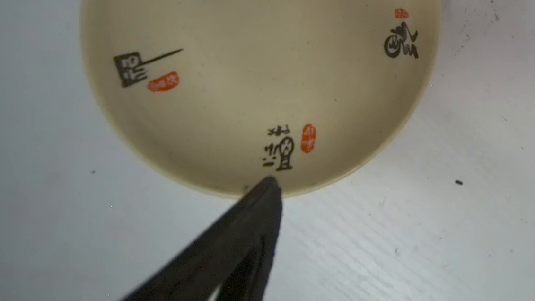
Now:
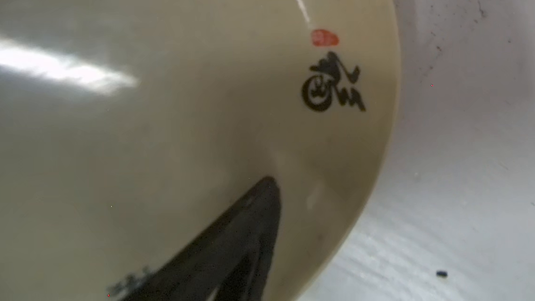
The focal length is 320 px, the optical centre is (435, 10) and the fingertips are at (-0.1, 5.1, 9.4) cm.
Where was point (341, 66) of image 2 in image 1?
[408, 31]
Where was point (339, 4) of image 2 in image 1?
out of view
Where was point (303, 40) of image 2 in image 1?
[390, 14]
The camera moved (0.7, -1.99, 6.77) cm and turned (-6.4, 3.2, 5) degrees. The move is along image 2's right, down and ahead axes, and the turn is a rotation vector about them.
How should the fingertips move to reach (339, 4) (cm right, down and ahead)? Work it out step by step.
In image 1: out of view, so can't triangulate
Estimated depth ≈ 9.1 cm
Right of the camera = (x − centre x) × depth ÷ focal length = (339 − 435) × 9.1 ÷ 320 = -2.7 cm
Down from the camera = (y − centre y) × depth ÷ focal length = (4 − 10) × 9.1 ÷ 320 = -0.2 cm
Offset = (right, down, depth) − fingertips = (-2.7, -0.2, 9.1) − (-0.1, 5.1, 9.4) = (-2.6, -5.3, -0.3) cm
If I closed now, would that point be between the fingertips? no
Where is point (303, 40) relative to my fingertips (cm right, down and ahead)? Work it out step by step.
In image 1: (390, 14)
Lens distortion: small
Without the rotation = (390, 14) rotated by (6.4, -3.2, -5) degrees = (370, -17)
Disparity in x = 370 − 303 = 67 px
Pixels from centre = 370 − 435 = -65 px
Depth = (focal length × move right − pixels from centre × move ahead) ÷ disparity = (320 × 0.7 − (-65) × 6.77) ÷ 67 = (224 − (-440.05)) ÷ 67 = 664.05 ÷ 67 = 9.9 cm
Right of the camera = (x − centre x) × depth ÷ focal length = (303 − 435) × 9.9 ÷ 320 = -4.1 cm
Down from the camera = (y − centre y) × depth ÷ focal length = (40 − 10) × 9.9 ÷ 320 = 0.9 cm
Offset = (right, down, depth) − fingertips = (-4.1, 0.9, 9.9) − (-0.1, 5.1, 9.4) = (-4.0, -4.2, 0.5) cm
If I closed now, would that point be between the fingertips? no
